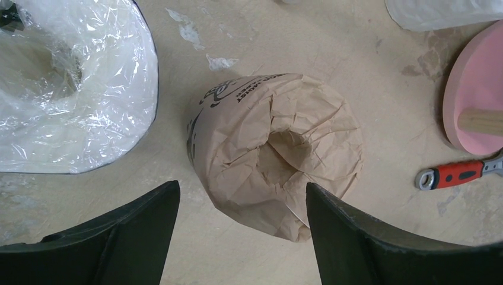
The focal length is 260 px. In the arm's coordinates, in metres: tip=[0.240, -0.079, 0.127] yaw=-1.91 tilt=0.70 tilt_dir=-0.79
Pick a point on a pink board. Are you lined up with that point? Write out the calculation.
Pink board: at (474, 88)
Spot straight below the gripper: (242, 185)
Gap right in the picture ≈ 0.344 m
Gap up in the picture ≈ 0.058 m
Picture right, in the arm's axes = (cos(yaw), sin(yaw)) = (cos(-1.91), sin(-1.91)) = (-0.333, -0.943)
Picture up, in the arm's axes = (-sin(yaw), cos(yaw)) = (0.943, -0.333)
Move = gap right × picture right + gap up × picture up = 0.344 × (-0.333, -0.943) + 0.058 × (0.943, -0.333) = (-0.060, -0.344) m
Goal = tip + move = (0.240, -0.079) + (-0.060, -0.344) = (0.180, -0.423) m
Length of the move = √((-0.060)² + (-0.344)²) = 0.349 m
Lined up (within 0.02 m)? 0.349 ≥ 0.02, so no
